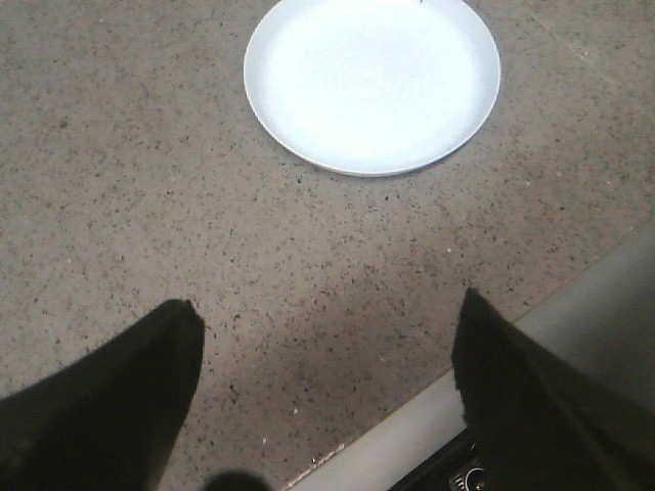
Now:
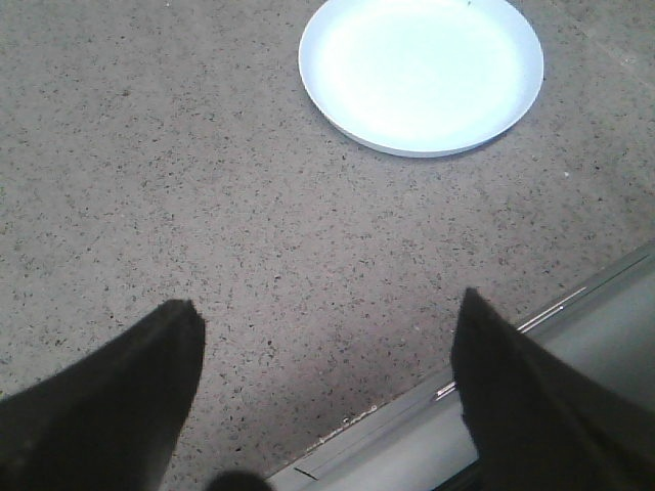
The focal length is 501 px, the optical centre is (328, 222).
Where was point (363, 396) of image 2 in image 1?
[331, 435]
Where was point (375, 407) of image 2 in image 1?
[342, 445]
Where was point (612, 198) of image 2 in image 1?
[574, 207]
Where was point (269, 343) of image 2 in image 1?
[231, 387]
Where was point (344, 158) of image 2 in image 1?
[299, 181]
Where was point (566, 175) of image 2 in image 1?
[527, 184]
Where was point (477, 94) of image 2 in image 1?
[433, 102]
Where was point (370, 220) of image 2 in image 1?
[330, 247]
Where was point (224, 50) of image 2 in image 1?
[166, 68]
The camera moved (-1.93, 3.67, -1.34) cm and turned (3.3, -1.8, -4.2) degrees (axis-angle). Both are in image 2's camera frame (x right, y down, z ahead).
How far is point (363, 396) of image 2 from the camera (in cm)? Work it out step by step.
Match in image 1: (331, 435)
Lens distortion: small
With the camera's turn undone = (331, 435) rotated by (-3.3, 1.8, 4.2) degrees = (330, 470)
Disparity in y = 470 − 396 = 74 px
Pixels from centre = 470 − 222 = 248 px
Depth = (focal length × move down − pixels from centre × move ahead) / disparity = (501 × 3.67 − 248 × (-1.34)) / 74 = (1838.67 − (-332.32)) / 74 = 2170.99 / 74 = 29.3 cm
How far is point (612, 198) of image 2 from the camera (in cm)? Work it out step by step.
Match in image 1: (574, 207)
Lens distortion: small
With the camera's turn undone = (574, 207) rotated by (-3.3, 1.8, 4.2) degrees = (593, 255)
Disparity in y = 255 − 198 = 57 px
Pixels from centre = 255 − 222 = 33 px
Depth = (focal length × move down − pixels from centre × move ahead) / disparity = (501 × 3.67 − 33 × (-1.34)) / 57 = (1838.67 − (-44.22)) / 57 = 1882.89 / 57 = 33.0 cm
